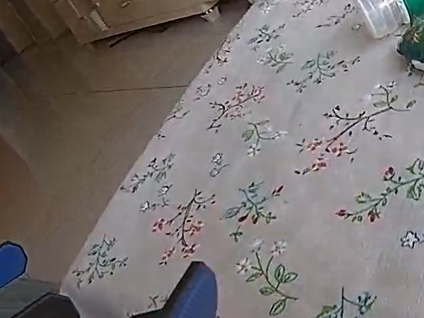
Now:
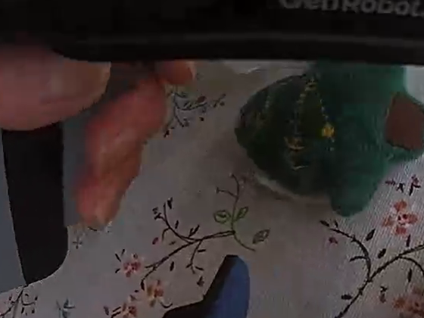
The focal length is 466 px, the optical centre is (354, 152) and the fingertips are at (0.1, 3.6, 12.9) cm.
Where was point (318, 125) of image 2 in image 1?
out of view
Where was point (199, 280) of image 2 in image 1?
[374, 132]
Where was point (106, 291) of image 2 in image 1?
[294, 163]
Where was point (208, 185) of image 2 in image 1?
[364, 94]
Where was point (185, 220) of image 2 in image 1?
[353, 111]
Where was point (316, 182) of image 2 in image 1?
out of view
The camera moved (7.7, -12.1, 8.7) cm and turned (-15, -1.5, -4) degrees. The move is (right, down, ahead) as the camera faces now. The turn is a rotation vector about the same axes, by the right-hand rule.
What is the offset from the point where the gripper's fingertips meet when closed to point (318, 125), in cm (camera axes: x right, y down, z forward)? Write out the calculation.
Same point in image 1: out of view, so can't triangulate
Depth by eye ≈ 13.7 cm
Right of the camera = (x − centre x) × depth ÷ focal length = (318 − 354) × 13.7 ÷ 466 = -1.1 cm
Down from the camera = (y − centre y) × depth ÷ focal length = (125 − 152) × 13.7 ÷ 466 = -0.8 cm
Offset = (right, down, depth) − fingertips = (-1.1, -0.8, 13.7) − (0.1, 3.6, 12.9) = (-1.2, -4.4, 0.8) cm
Would the fingertips close on that exact spot? no
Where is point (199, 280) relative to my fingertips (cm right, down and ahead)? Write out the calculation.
Same point in image 1: (374, 132)
Lens distortion: large, but it mostly cancels out here
With the camera's turn undone = (374, 132) rotated by (15, 1.5, 4) degrees = (393, 7)
Parallax in y = 7 − 280 = -273 px
Pixels from centre = 7 − 152 = -145 px
Depth = (focal length × move down − pixels from centre × move ahead) ÷ parallax = (466 × (-12.1) − (-145) × 8.7) ÷ (-273) = (-5638.6 − (-1261.5)) ÷ (-273) = -4377.1 ÷ (-273) = 16.0 cm
Right of the camera ≈ -5.7 cm
Down from the camera ≈ 4.7 cm
Offset = (right, down, depth) − fingertips = (-5.7, 4.7, 16.0) − (0.1, 3.6, 12.9) = (-5.8, 1.1, 3.1) cm
Would the fingertips close on that exact spot? no
